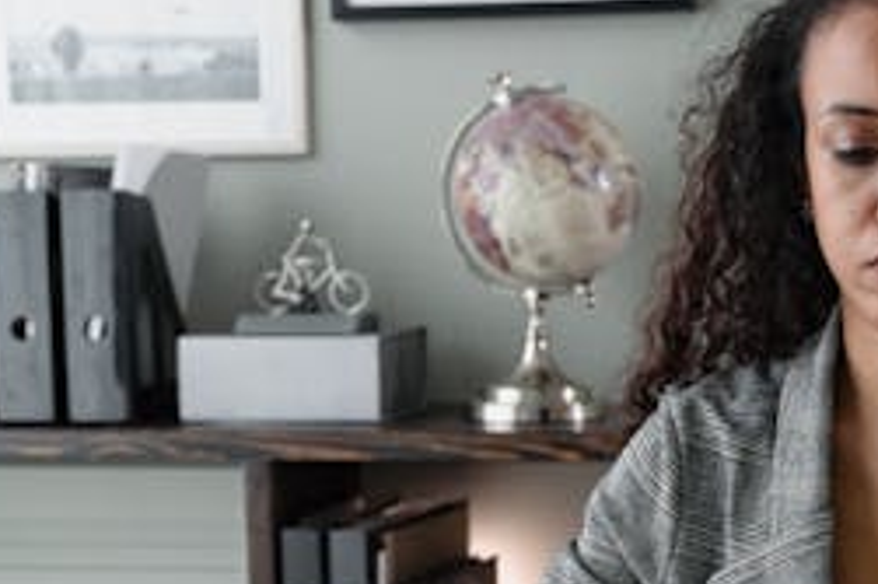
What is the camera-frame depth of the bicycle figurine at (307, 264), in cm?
275.2
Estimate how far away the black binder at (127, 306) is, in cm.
252.7
